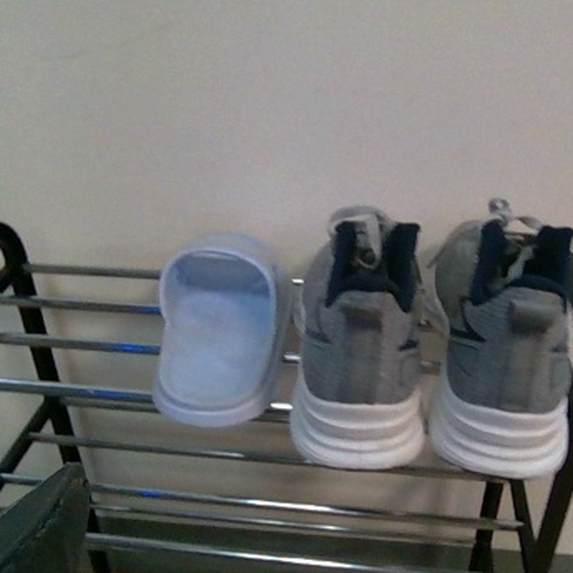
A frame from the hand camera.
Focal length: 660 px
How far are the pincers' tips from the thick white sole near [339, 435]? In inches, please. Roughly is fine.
11
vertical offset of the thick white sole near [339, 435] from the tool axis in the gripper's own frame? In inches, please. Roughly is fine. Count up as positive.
-7
